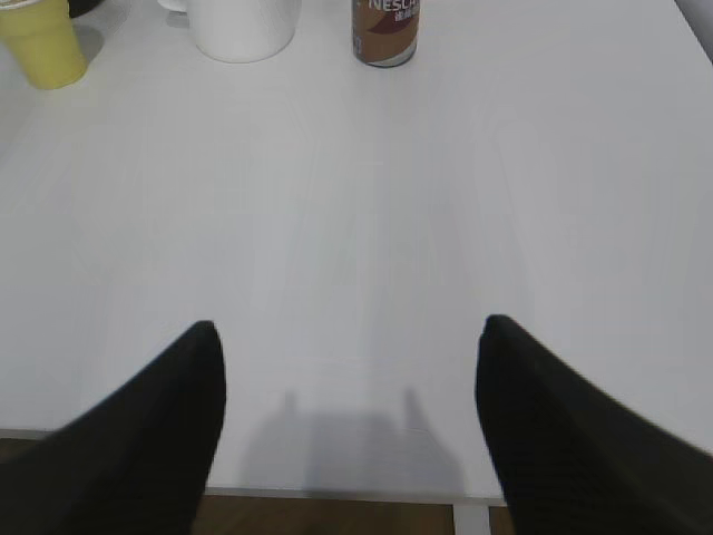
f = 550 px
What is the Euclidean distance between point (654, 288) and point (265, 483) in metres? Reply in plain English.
From point (654, 288) to point (265, 483) it is 0.237 metres.

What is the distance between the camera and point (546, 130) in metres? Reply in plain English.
Point (546, 130) has a depth from the camera of 0.391 metres.

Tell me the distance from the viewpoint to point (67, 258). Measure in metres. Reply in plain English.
The z-distance from the camera to point (67, 258) is 0.335 metres.

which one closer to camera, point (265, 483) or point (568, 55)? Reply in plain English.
Of point (265, 483) and point (568, 55), the camera is closer to point (265, 483).

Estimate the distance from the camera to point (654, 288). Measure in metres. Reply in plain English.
The z-distance from the camera to point (654, 288) is 0.316 metres.

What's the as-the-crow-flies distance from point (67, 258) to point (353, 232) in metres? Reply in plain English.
The estimated distance from point (353, 232) to point (67, 258) is 0.175 metres.

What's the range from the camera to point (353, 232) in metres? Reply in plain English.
The scene depth at point (353, 232) is 0.342 metres.

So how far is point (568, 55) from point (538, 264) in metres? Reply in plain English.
Point (538, 264) lies at a distance from point (568, 55) of about 0.208 metres.

